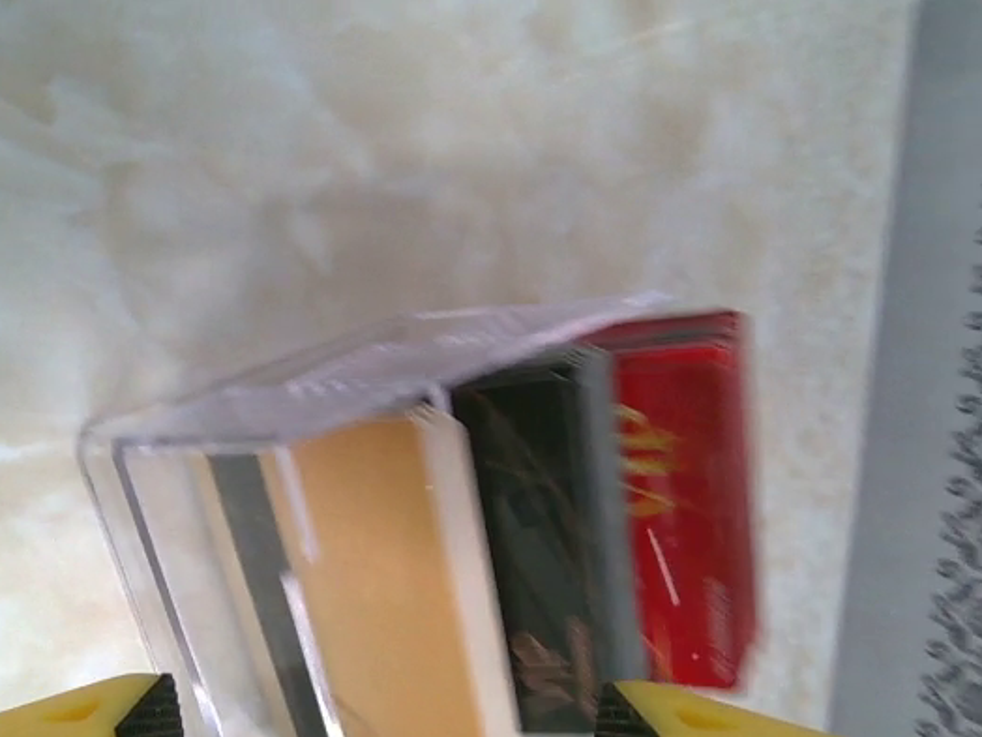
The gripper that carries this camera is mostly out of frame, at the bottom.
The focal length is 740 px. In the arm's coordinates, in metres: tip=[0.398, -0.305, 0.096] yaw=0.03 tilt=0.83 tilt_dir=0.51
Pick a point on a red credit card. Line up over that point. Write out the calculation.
Red credit card: at (681, 364)
Spot straight below the gripper: (110, 577)
Gap right in the picture ≈ 0.093 m
Gap up in the picture ≈ 0.044 m
Picture right, in the arm's axes = (cos(yaw), sin(yaw)) = (cos(0.03), sin(0.03)) = (1.000, 0.030)
Picture up, in the arm's axes = (-sin(yaw), cos(yaw)) = (-0.030, 1.000)
Move = gap right × picture right + gap up × picture up = 0.093 × (1.000, 0.030) + 0.044 × (-0.030, 1.000) = (0.092, 0.047) m
New position = tip + move = (0.398, -0.305) + (0.092, 0.047) = (0.490, -0.258) m
Distance to move = √(0.092² + 0.047²) = 0.103 m
Lined up before the move (within 0.02 m)? 0.103 ≥ 0.02, so no
